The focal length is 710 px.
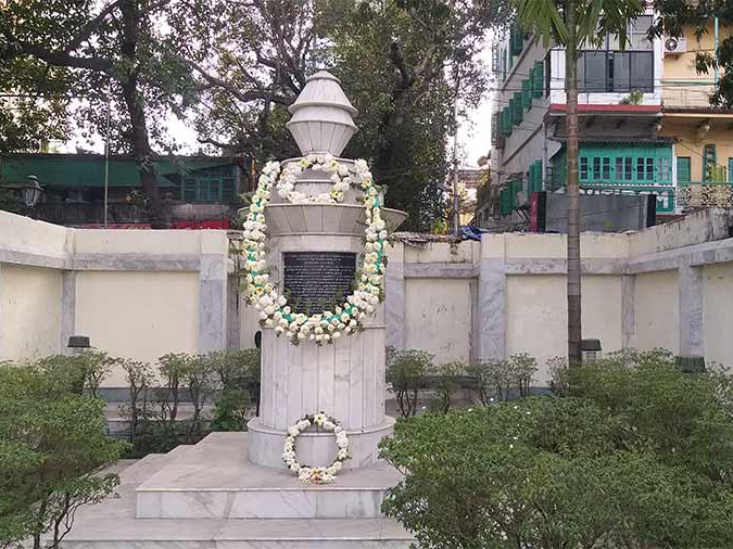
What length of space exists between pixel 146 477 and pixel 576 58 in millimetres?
7173

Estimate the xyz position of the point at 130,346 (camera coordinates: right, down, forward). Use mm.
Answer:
(-4228, 1297, 13041)

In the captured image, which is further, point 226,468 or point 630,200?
point 630,200

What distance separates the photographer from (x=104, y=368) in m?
11.0

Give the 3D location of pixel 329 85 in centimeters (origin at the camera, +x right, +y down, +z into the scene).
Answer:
(-37, -192, 725)

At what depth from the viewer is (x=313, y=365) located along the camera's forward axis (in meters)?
6.89

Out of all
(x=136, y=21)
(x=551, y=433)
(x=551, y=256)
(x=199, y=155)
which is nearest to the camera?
(x=551, y=433)

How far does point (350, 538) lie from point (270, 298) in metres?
2.36

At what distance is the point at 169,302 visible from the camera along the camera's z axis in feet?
42.7

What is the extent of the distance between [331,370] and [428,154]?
14946 mm

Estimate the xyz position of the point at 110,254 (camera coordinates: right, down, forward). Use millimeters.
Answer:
(-4531, -356, 12866)

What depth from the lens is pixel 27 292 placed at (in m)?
11.7

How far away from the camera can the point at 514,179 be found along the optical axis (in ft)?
78.0

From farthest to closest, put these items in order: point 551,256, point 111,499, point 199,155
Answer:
1. point 199,155
2. point 551,256
3. point 111,499

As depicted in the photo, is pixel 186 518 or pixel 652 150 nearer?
pixel 186 518

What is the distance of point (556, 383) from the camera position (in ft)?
31.7

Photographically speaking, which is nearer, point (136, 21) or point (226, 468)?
point (226, 468)

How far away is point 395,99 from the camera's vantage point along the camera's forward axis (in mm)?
17641

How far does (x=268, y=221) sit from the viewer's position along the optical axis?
706cm

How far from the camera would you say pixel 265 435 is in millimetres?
7003

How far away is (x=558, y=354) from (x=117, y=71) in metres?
10.6

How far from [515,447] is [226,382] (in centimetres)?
720

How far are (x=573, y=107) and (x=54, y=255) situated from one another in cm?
878
